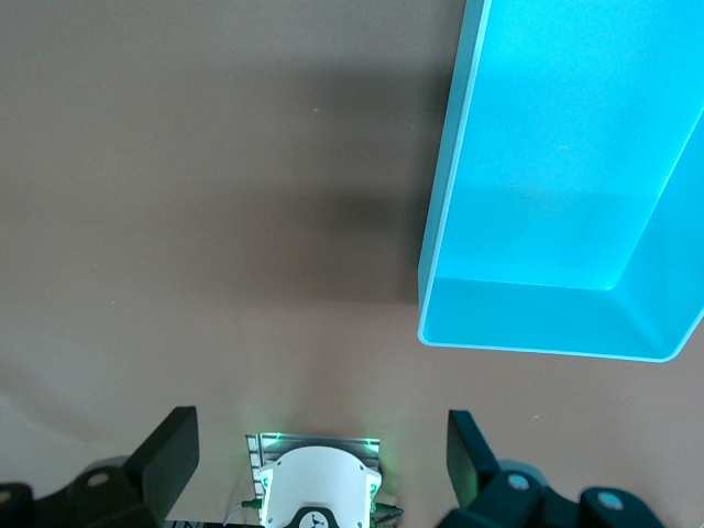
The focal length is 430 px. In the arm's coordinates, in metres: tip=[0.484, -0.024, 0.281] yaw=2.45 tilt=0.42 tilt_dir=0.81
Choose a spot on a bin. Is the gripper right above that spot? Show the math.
Bin: pixel (539, 319)
Going straight down, the gripper lands at: (348, 178)
Gap right in the picture ~ 0.188 m
Gap up in the picture ~ -0.126 m
Picture right, in the arm's axes = (cos(yaw), sin(yaw)) = (cos(2.45), sin(2.45)) = (-0.770, 0.638)
Picture up, in the arm's axes = (-sin(yaw), cos(yaw)) = (-0.638, -0.770)
Move = gap right * picture right + gap up * picture up = 0.188 * (-0.770, 0.638) + (-0.126) * (-0.638, -0.770) = (-0.064, 0.217) m
Goal = tip + move = (0.484, -0.024) + (-0.064, 0.217) = (0.420, 0.193) m
Length of the move = sqrt((-0.064)**2 + 0.217**2) = 0.226 m
Lined up (within 0.02 m)? 0.226 >= 0.02, so no
